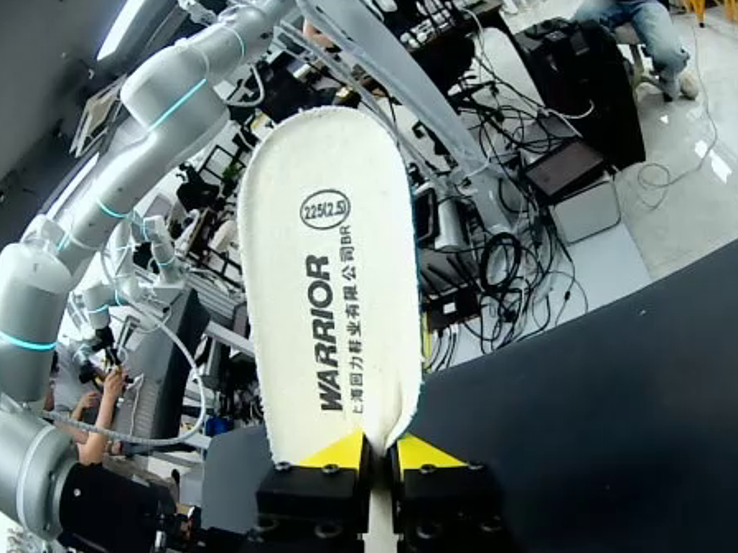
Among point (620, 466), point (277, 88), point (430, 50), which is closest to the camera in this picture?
point (620, 466)

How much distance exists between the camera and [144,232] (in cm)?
145.2

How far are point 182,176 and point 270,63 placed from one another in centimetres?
200.8

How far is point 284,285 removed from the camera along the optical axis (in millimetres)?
120

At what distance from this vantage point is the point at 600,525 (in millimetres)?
183

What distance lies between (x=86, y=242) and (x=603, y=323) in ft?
2.598

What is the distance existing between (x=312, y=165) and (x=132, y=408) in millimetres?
1293

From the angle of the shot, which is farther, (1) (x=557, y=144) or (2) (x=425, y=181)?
(2) (x=425, y=181)

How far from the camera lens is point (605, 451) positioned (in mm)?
218

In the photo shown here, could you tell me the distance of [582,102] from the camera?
0.942 m

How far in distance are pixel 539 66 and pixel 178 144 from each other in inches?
46.52

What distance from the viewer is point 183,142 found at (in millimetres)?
453

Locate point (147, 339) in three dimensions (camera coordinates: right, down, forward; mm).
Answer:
(-1201, 312, 1585)

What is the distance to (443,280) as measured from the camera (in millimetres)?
1242

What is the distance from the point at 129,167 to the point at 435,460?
59.1 centimetres

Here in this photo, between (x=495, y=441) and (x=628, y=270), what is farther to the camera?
(x=628, y=270)

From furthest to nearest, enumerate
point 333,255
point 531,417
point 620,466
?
point 531,417 > point 620,466 > point 333,255

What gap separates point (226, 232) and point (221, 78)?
95.51 inches

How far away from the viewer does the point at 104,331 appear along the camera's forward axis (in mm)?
1109

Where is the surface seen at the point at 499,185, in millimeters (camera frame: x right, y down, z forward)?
(447, -324, 1119)

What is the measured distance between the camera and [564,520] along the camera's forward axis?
207 millimetres

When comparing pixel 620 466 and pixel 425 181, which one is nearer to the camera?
pixel 620 466

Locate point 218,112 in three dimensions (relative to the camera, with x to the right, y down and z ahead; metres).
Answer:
(-0.234, -0.260, 0.465)
